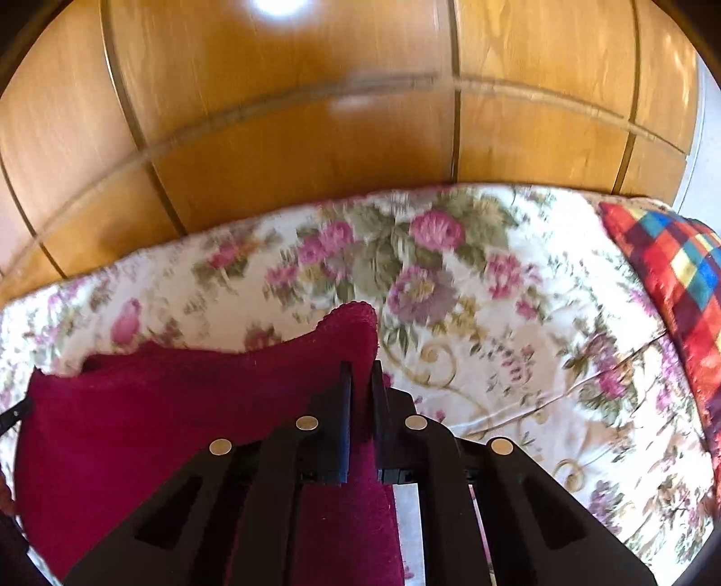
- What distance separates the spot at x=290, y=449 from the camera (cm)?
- ~6.3 cm.
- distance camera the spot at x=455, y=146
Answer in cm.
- ~30.2 cm.
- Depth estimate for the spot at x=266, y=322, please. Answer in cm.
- ~20.8 cm.
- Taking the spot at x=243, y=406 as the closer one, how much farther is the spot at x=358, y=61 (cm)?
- ~7.4 cm.
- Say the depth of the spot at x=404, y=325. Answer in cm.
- ~19.9 cm.
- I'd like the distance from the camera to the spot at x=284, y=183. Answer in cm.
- ~31.7 cm.
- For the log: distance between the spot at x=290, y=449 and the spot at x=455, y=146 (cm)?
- ~36.3 cm.
